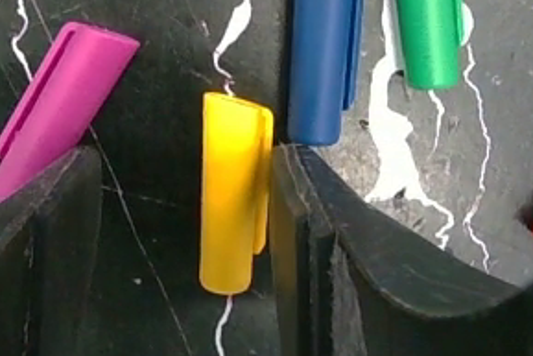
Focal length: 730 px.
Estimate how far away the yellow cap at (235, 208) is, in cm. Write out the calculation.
Actual size ≈ 4.3 cm
Endpoints: (233, 294), (238, 99)
Size in the image = √((238 − 233)² + (294 − 99)²) = 195 px
Depth = focal length × actual size / size in the image = 730 × 4.3 / 195 = 16.1 cm
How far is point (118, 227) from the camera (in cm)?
15.6
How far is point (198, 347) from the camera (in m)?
0.163
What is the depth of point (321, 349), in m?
0.090
